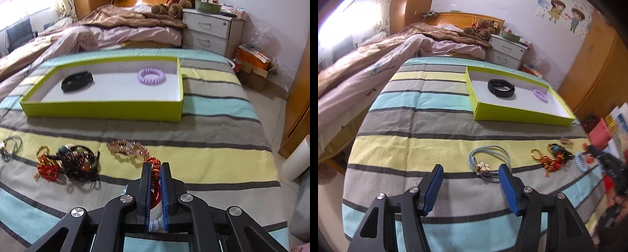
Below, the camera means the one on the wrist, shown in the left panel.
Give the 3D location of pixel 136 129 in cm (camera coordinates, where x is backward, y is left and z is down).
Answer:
(-19.9, 2.3, 0.5)

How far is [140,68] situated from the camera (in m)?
0.305

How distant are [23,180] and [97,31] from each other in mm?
917

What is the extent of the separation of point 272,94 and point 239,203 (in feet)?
4.969

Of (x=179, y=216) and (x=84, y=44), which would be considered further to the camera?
(x=84, y=44)

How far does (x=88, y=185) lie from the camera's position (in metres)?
0.146

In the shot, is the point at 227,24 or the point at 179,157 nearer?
the point at 179,157

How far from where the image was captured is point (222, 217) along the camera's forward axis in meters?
0.065

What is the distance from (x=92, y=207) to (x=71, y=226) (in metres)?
0.087

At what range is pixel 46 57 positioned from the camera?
1.810 feet

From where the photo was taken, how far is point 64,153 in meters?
0.154

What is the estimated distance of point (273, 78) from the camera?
1127 mm

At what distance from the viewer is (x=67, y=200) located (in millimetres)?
132

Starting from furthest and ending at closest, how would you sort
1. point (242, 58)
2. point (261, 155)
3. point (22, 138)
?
point (242, 58) → point (22, 138) → point (261, 155)

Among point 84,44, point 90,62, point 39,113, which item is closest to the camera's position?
point 39,113

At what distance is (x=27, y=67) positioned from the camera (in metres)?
0.517

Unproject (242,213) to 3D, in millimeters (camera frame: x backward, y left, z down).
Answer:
(-61, -44, 44)

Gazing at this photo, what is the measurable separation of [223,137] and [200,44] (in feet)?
3.755

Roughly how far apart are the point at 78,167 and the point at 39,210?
73 millimetres

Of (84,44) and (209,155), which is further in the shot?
(84,44)

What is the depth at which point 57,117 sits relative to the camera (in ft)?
0.718

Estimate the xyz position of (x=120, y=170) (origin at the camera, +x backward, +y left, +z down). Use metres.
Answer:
(-0.161, 0.037, 0.047)

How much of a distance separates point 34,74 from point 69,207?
45.7 centimetres
